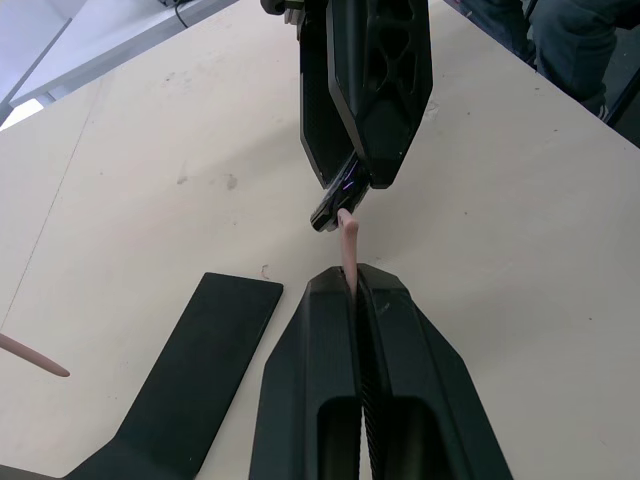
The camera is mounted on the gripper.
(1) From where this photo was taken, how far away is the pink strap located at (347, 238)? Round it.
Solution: 4 inches.
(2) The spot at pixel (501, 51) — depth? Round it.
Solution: 11 inches.
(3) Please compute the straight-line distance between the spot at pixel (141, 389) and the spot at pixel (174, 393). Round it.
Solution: 1 inch.
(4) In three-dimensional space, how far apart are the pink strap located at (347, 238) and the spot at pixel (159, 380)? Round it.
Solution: 6 inches.
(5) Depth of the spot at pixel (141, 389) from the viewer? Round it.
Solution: 8 inches.
